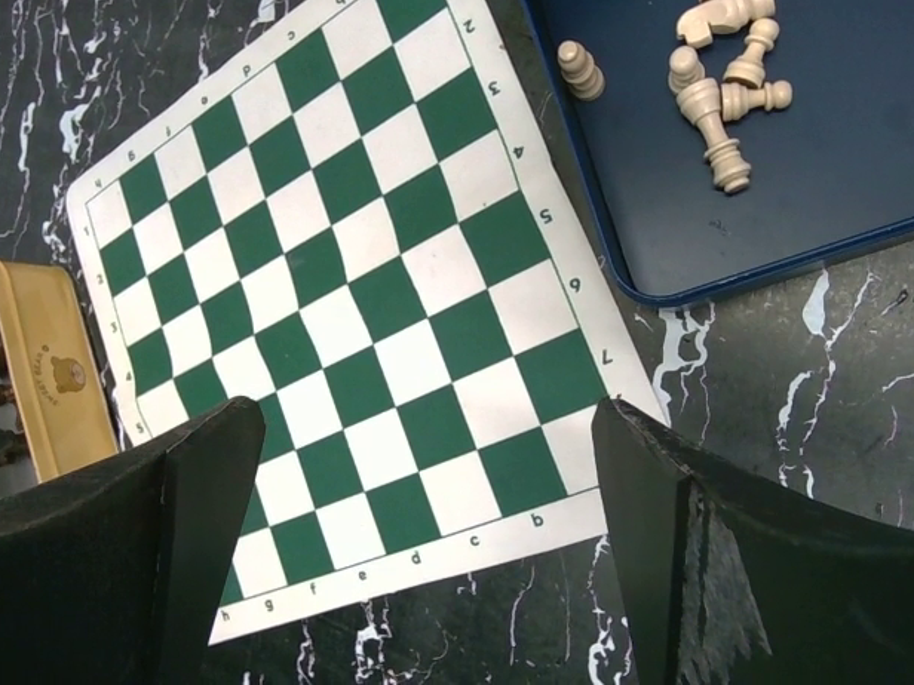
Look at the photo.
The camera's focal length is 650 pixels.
1. Q: how far are the fingertips from the blue tray at x=889, y=157? Answer in a sentence.
The distance from the fingertips to the blue tray at x=889, y=157 is 228 millimetres.
2. Does the board at x=336, y=251 lie on the left-hand or right-hand side of the gripper? Answer in a sentence.
Relative to the end effector, the board at x=336, y=251 falls on the left.
3. what is distance of the board at x=336, y=251 to the camera
Answer in a sentence.
The board at x=336, y=251 sits 367 millimetres from the camera.
